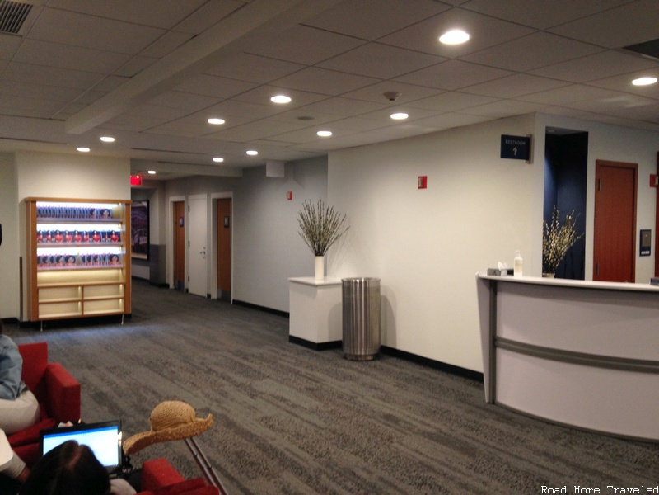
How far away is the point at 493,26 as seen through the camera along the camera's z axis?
2.89m

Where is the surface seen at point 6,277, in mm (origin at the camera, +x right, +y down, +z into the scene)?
(-4778, 444, 8375)

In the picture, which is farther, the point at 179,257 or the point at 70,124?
the point at 179,257

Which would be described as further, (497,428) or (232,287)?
(232,287)

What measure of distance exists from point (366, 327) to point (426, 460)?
268cm

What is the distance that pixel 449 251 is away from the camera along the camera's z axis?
5.80 metres

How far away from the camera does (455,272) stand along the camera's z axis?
5.73 m

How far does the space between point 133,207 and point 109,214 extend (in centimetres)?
619

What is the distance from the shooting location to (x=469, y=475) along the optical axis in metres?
3.43

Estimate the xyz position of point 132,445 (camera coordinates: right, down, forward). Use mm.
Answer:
(-642, 645, 1846)

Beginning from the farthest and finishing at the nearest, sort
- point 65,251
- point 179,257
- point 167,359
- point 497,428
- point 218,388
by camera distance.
point 179,257, point 65,251, point 167,359, point 218,388, point 497,428

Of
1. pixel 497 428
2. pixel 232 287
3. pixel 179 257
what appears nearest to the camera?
pixel 497 428

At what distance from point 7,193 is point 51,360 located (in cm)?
346

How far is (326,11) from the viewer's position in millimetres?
2695

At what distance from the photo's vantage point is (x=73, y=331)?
7996 millimetres

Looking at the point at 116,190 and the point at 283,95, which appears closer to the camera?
the point at 283,95

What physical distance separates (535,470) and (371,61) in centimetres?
271

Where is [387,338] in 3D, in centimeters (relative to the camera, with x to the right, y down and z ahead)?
(68, 106, 663)

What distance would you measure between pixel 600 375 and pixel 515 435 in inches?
28.9

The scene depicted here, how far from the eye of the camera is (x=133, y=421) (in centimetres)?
435

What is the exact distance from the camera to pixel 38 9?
280cm

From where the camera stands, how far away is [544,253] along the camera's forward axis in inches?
210

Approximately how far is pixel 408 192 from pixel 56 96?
3.60 m
